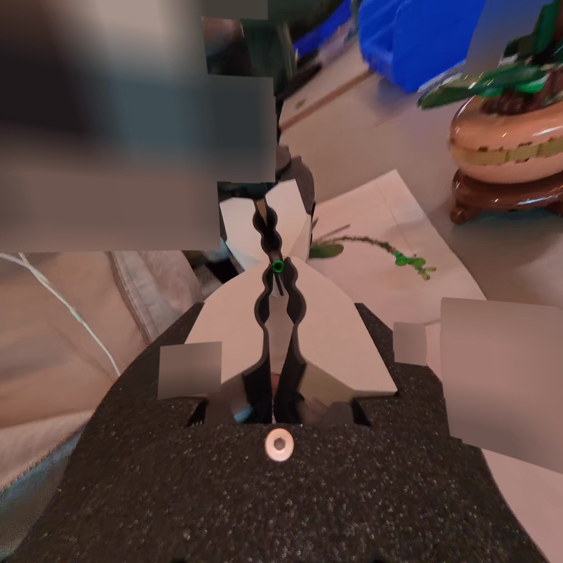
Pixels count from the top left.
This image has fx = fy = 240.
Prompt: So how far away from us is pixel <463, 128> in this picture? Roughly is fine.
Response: 15 cm

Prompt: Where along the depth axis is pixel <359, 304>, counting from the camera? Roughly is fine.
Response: 9 cm

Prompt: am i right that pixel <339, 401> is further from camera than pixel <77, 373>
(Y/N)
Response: N

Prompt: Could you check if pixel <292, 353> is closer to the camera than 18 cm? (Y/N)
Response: Y

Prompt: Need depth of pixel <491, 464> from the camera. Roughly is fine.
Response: 11 cm

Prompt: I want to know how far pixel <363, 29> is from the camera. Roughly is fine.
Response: 44 cm

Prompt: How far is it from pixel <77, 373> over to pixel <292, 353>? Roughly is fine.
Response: 20 cm

